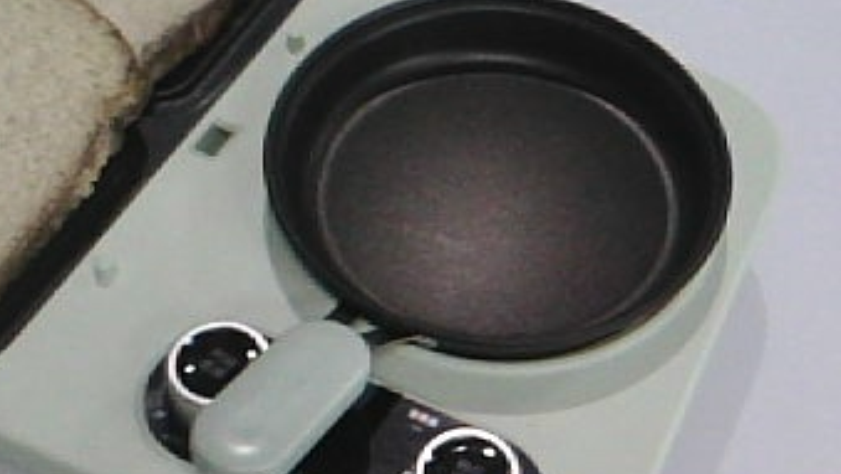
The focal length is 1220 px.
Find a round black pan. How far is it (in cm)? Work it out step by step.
Position in the image: (502, 169)
Endpoints: (266, 174), (730, 174)
Apparent size = 730 - 266 = 464 px
Actual size ~ 16.3 cm
Distance = focal length * actual size / apparent size = 1220 * 16.3 / 464 = 42.9 cm
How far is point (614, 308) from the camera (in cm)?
41.8
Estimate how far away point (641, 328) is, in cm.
41.3
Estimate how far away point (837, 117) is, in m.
0.56
